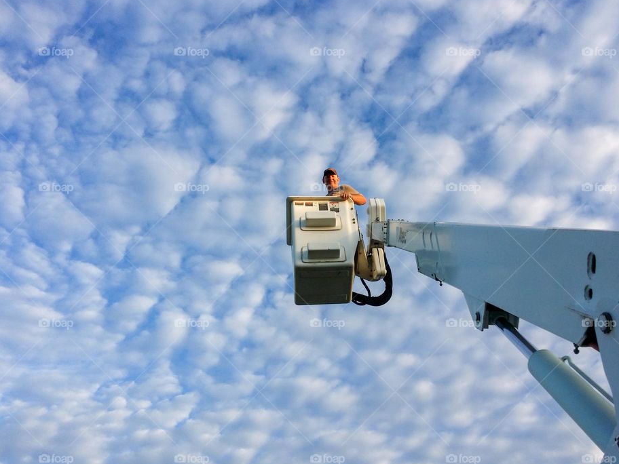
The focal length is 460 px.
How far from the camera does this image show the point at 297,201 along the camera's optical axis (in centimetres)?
526

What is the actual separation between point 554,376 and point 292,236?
120 inches

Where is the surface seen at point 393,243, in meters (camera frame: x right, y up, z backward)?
(1.06, -0.14, -5.75)

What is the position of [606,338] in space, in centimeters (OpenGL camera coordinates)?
(131, -47, -200)

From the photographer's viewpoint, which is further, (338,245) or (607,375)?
(338,245)

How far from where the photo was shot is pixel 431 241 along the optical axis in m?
4.46

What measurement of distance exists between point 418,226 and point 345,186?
127cm

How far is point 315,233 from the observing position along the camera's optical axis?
4988 mm

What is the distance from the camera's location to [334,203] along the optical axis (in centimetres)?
537

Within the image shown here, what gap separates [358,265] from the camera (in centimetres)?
559

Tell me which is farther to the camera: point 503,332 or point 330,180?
point 330,180

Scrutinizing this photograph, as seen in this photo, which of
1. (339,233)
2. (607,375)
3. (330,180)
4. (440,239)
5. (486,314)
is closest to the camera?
(607,375)

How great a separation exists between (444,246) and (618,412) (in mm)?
2236

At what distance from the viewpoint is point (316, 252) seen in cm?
479

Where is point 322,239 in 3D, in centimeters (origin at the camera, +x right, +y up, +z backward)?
(14, -8, -495)

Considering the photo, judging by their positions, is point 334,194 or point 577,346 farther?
point 334,194

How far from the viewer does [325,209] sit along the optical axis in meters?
5.34

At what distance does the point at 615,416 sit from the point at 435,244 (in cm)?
220

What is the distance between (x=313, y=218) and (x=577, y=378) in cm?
293

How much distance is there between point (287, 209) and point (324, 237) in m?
0.67

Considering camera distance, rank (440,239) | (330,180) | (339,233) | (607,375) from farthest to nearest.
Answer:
(330,180), (339,233), (440,239), (607,375)

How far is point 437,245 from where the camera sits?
14.0 feet

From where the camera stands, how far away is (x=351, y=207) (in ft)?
17.7
